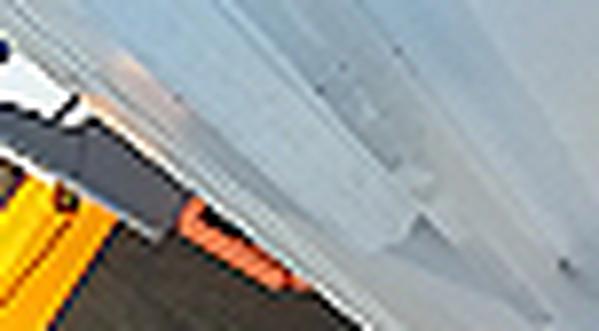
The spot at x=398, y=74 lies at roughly 20cm from the camera.
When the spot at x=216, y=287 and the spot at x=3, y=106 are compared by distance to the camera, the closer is the spot at x=3, y=106.
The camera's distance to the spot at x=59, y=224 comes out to 208cm.
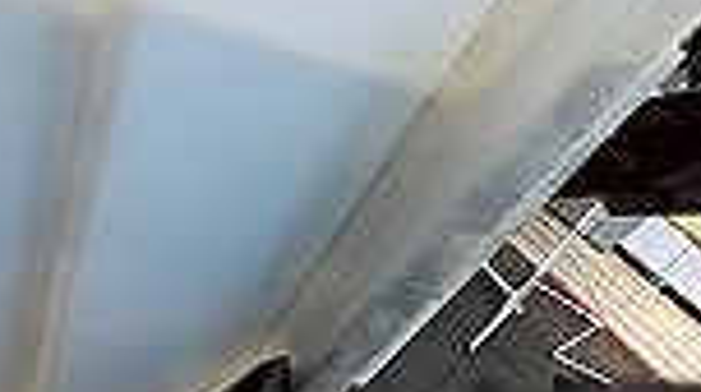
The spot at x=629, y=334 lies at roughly 241cm from the camera.
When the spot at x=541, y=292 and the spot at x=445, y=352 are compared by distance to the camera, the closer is the spot at x=445, y=352.
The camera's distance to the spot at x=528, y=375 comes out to 175cm.
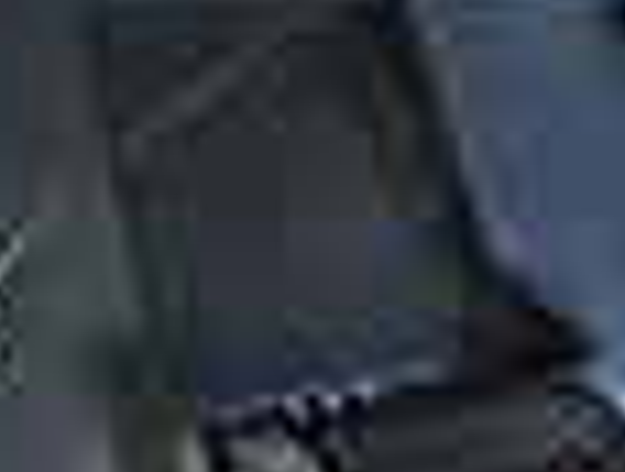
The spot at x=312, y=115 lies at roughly 57cm from the camera.
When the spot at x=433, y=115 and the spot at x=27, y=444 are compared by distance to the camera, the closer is the spot at x=27, y=444.
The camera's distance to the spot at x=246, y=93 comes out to 56cm.
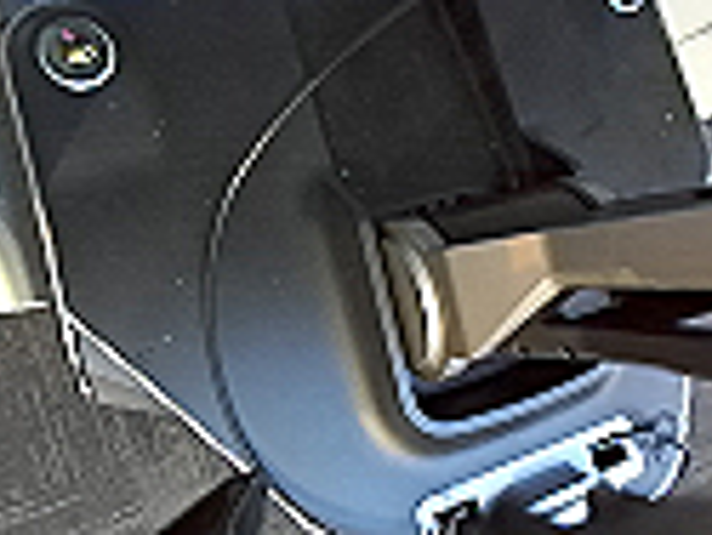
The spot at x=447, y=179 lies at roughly 51cm from the camera.
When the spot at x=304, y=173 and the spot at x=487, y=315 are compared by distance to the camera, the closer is the spot at x=487, y=315.
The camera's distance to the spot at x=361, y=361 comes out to 42cm.
